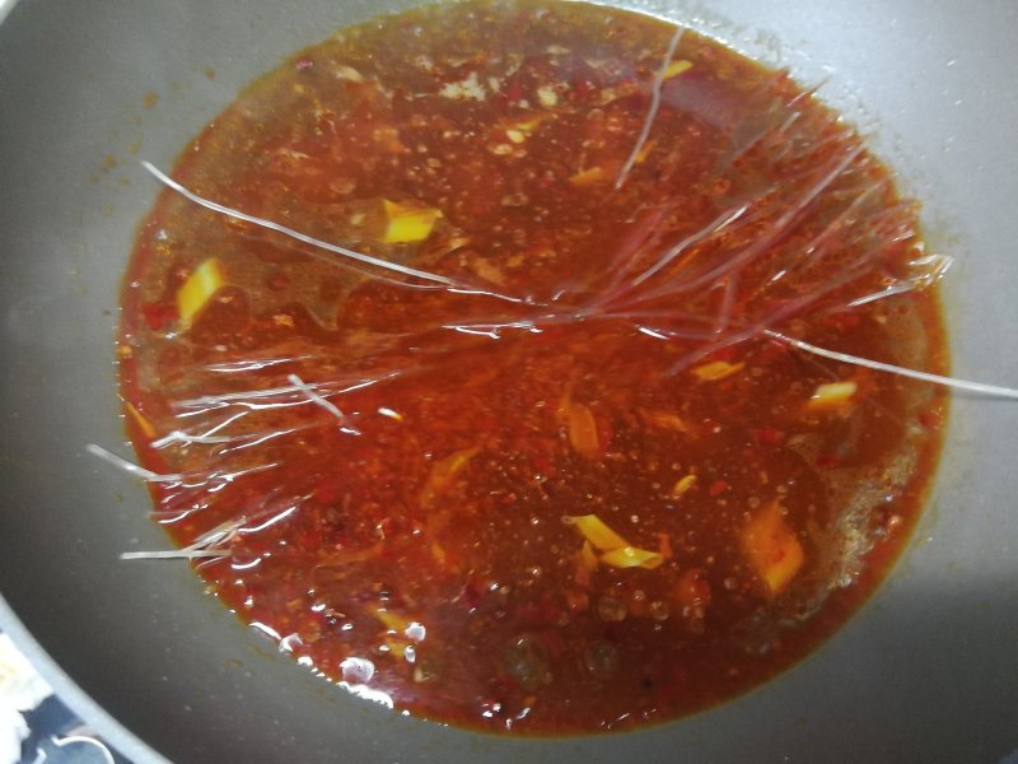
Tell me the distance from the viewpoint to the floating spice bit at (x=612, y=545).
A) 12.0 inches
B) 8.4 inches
A
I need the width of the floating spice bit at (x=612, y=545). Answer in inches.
0.3 inches
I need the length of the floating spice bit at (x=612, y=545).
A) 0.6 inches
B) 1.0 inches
B
